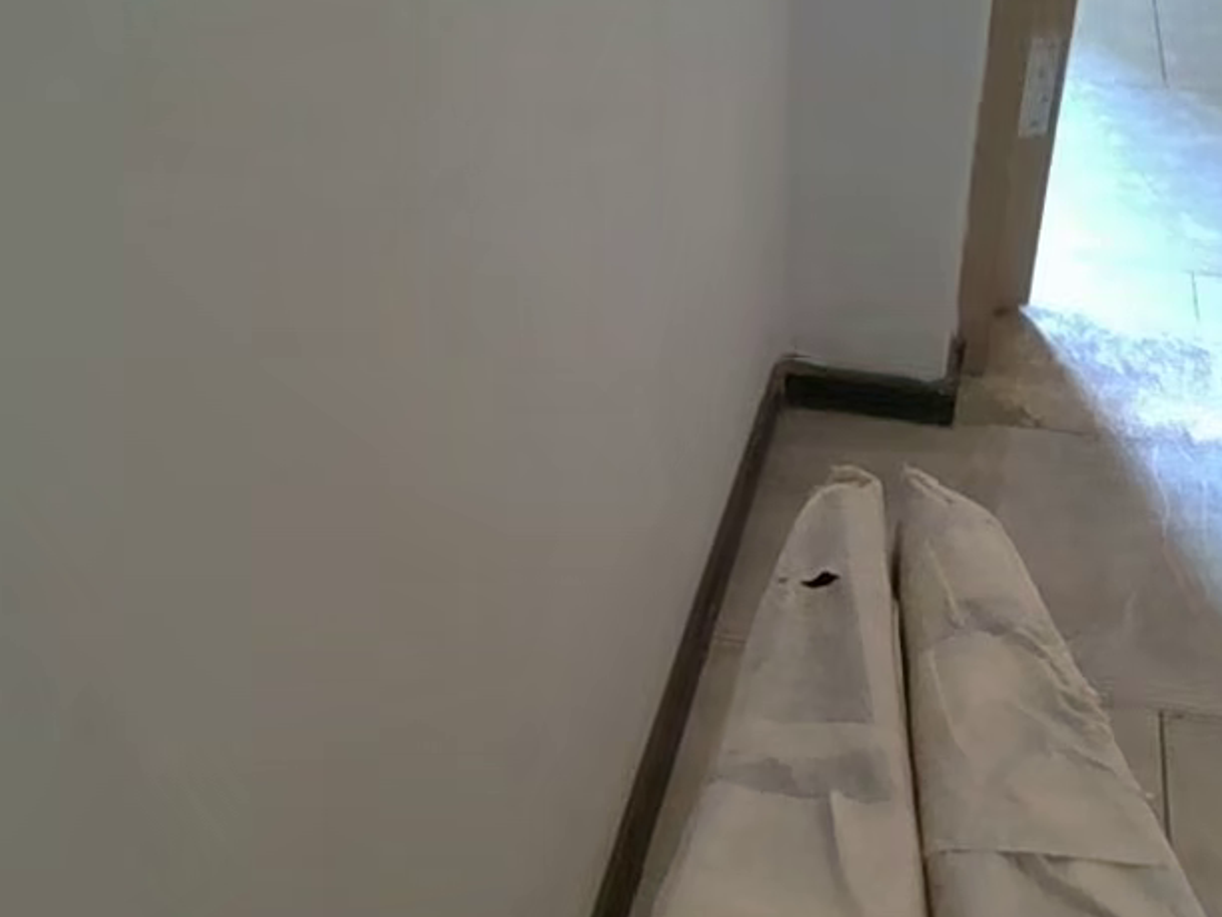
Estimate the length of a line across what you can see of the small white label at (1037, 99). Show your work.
Real span ≈ 9.5 cm
Opposite edges: (1034, 136), (1045, 35)
Span in the image = √((1045 - 1034)² + (136 - 35)²) = 102 px
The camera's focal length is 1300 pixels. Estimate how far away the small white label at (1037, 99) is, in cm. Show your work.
Depth = focal length × real span / span in the image = 1300 × 9.5 / 102 = 121.1 cm
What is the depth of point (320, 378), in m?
0.378
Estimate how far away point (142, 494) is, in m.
0.302
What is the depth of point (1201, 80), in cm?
204.7
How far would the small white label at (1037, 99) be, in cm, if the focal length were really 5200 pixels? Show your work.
Depth = focal length × real span / span in the image = 5200 × 9.5 / 102 = 484.3 cm
